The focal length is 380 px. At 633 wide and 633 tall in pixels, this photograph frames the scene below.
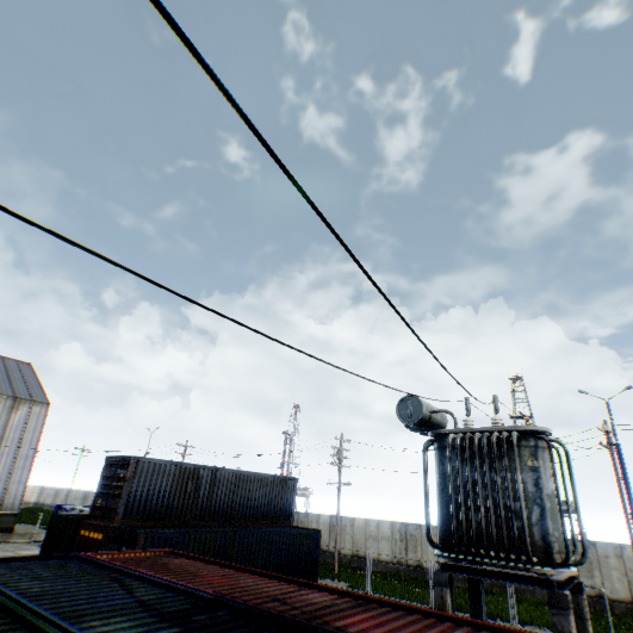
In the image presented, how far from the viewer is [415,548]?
28.0 metres

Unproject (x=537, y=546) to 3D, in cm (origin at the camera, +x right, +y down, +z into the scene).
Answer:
(454, 475, 758)

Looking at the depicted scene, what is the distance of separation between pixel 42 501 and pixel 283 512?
67994 mm

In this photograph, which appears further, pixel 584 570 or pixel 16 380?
pixel 16 380

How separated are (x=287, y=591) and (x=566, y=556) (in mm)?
5603

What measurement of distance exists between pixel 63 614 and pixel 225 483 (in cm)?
1744

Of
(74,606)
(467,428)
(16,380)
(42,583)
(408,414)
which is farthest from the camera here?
(16,380)

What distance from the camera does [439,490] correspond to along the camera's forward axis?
9283 mm

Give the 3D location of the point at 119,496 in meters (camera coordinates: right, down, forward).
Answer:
(-9.08, 8.43, 17.72)

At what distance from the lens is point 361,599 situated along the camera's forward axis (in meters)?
7.47

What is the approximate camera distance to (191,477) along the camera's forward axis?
2042 cm

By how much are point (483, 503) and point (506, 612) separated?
1540 centimetres

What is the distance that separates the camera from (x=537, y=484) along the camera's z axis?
8.04 metres

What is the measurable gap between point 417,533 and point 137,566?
2492 cm

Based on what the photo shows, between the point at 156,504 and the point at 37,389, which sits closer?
the point at 156,504

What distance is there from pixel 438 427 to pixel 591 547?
21.0 metres

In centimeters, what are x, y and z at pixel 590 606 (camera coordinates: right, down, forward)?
(1580, 1673, 2106)

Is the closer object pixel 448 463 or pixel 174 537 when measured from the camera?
pixel 448 463

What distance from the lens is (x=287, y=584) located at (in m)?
8.36

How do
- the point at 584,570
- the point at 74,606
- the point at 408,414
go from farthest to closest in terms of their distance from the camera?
the point at 584,570 → the point at 408,414 → the point at 74,606

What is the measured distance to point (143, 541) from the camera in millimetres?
15375

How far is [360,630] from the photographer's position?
572 centimetres

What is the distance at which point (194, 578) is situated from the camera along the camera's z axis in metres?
8.41
